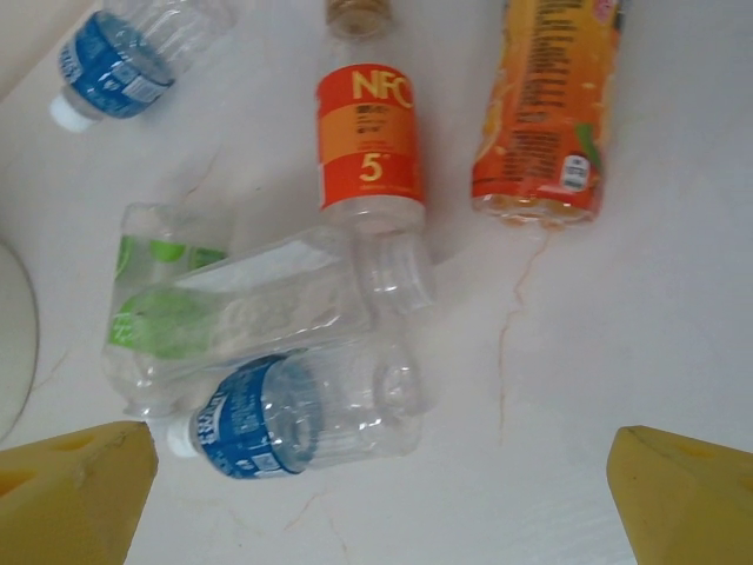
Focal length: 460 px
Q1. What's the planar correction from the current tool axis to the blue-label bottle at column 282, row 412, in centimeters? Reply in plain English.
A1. The alignment correction needed for the blue-label bottle at column 282, row 412 in the gripper frame is 5.3 centimeters to the left and 10.7 centimeters down.

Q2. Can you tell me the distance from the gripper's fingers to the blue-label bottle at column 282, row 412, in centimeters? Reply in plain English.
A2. The distance separating the blue-label bottle at column 282, row 412 from the fingertips is 17.4 centimeters.

